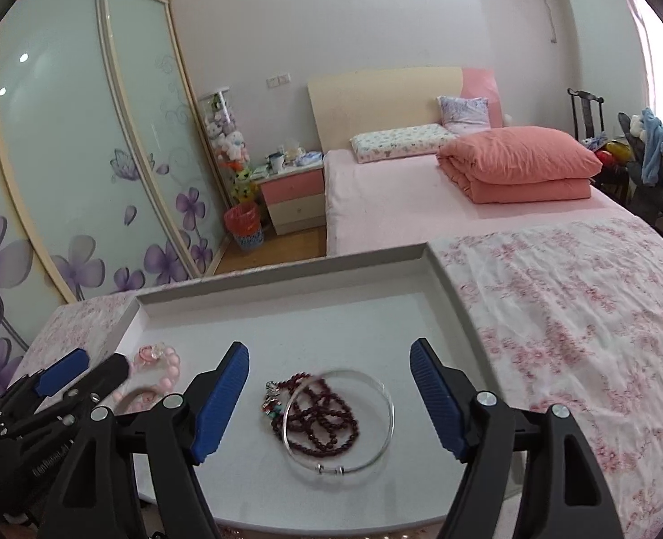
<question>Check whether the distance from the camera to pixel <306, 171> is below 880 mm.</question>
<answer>No</answer>
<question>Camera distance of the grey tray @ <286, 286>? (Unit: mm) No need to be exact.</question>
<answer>256</answer>
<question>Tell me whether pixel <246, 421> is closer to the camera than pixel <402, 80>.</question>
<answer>Yes</answer>
